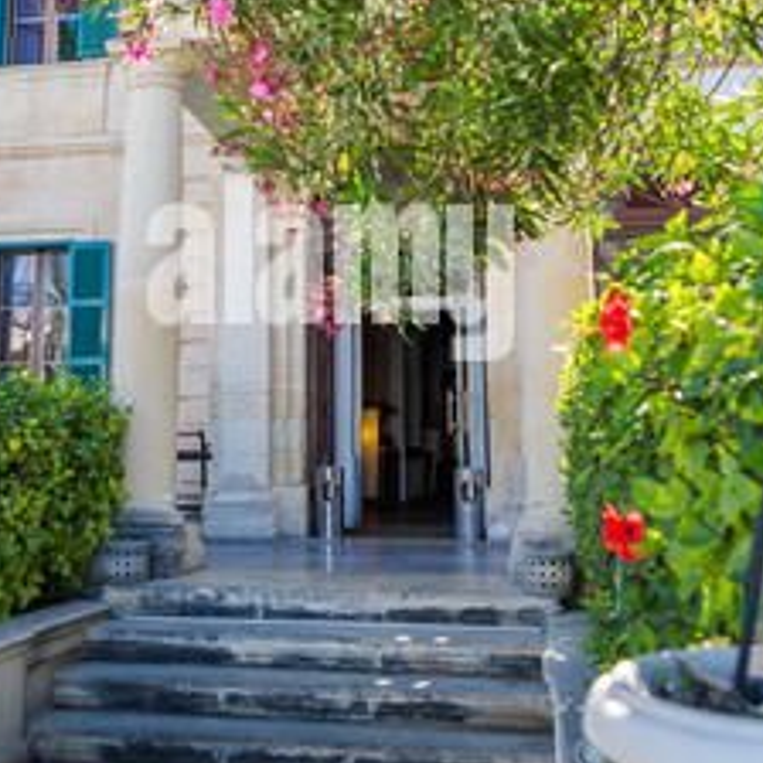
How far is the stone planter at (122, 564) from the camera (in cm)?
533.2
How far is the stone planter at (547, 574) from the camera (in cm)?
491.8
